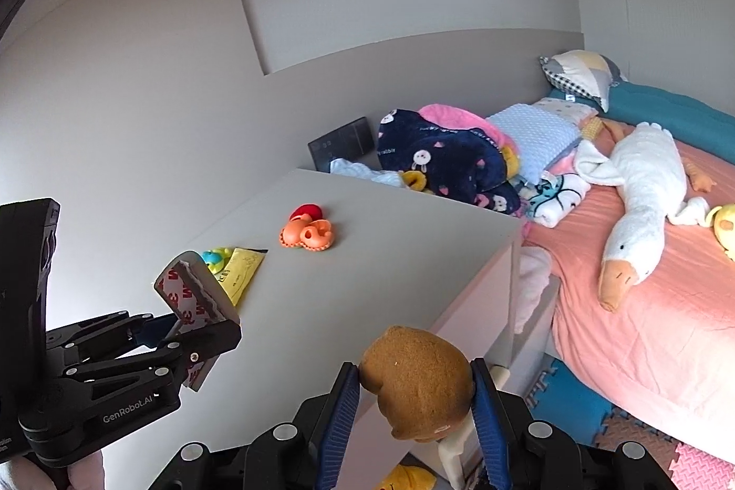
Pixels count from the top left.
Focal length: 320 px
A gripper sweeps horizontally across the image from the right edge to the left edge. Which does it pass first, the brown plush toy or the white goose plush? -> the white goose plush
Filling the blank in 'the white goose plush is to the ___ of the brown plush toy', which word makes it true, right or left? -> right
